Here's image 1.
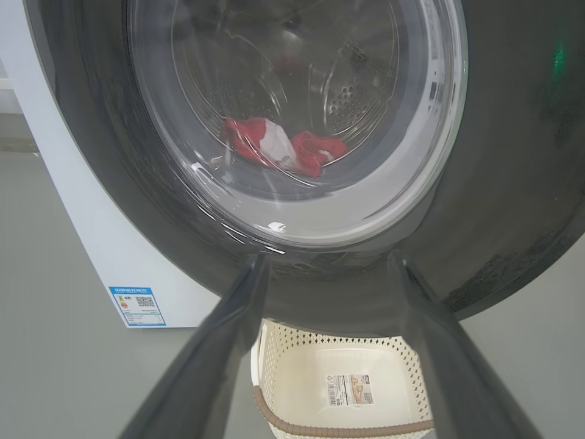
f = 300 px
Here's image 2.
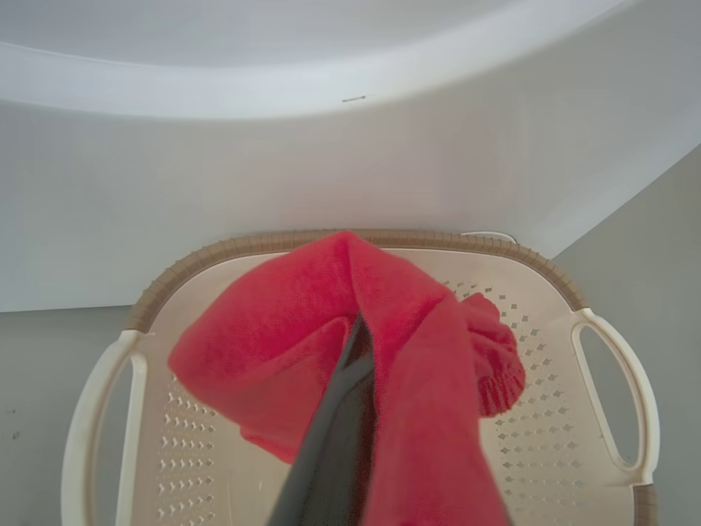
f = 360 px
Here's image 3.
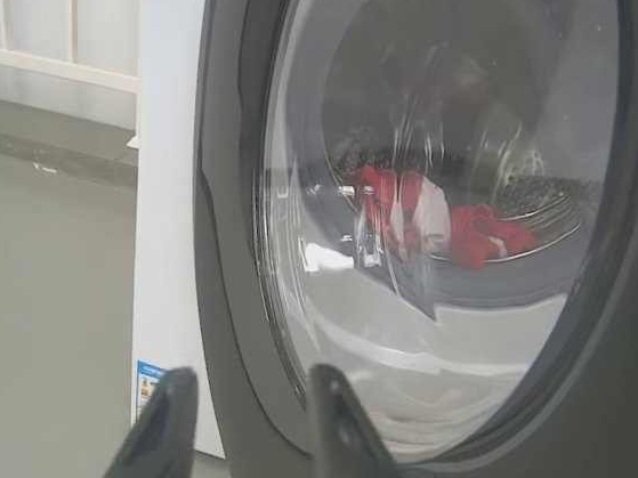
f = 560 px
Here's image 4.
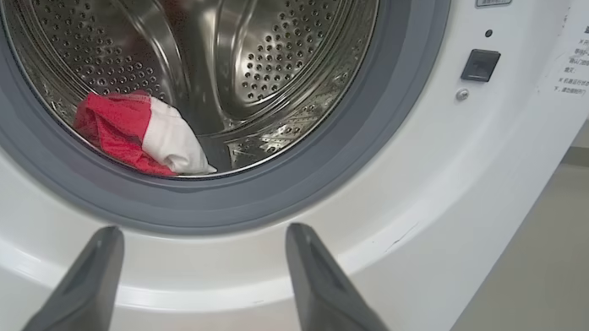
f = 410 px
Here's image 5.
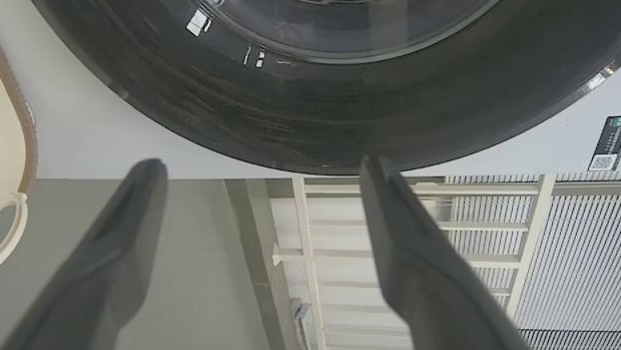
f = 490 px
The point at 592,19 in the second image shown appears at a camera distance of 0.143 m.
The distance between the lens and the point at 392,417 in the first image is 0.473 m.
